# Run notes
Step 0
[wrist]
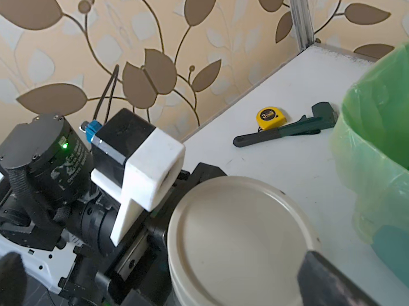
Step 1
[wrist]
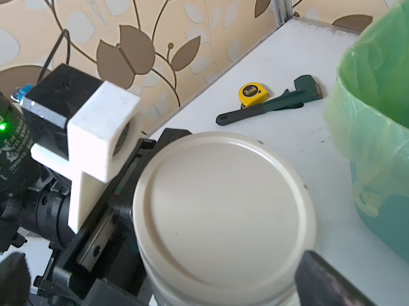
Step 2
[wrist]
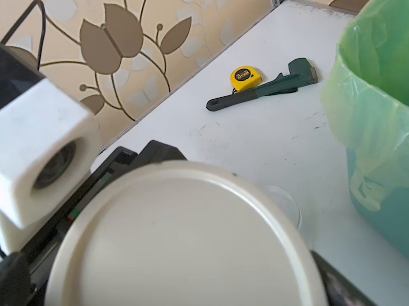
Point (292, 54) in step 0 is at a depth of 88.6 centimeters.
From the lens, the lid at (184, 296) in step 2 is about 9.3 centimeters away.
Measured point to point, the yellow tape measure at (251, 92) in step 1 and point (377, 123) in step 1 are 41.6 centimeters apart.
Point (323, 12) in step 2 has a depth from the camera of 67.7 centimeters.
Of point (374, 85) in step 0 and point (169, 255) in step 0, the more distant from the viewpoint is point (374, 85) in step 0.
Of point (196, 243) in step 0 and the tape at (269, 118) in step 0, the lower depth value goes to point (196, 243) in step 0.
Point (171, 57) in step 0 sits 70.2 centimeters from the camera.
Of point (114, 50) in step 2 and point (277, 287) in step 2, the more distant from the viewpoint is point (114, 50) in step 2.
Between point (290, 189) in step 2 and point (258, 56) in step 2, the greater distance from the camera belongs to point (258, 56) in step 2.
